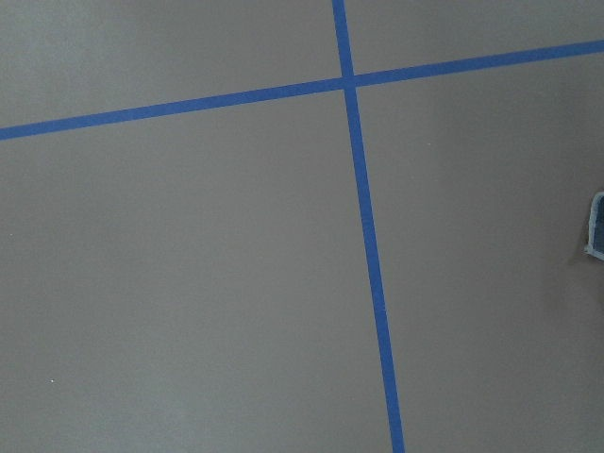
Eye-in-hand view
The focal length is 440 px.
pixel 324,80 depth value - 0.367 m
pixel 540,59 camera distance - 0.360 m
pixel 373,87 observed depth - 0.365 m
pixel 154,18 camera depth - 0.372 m
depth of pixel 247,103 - 0.370 m
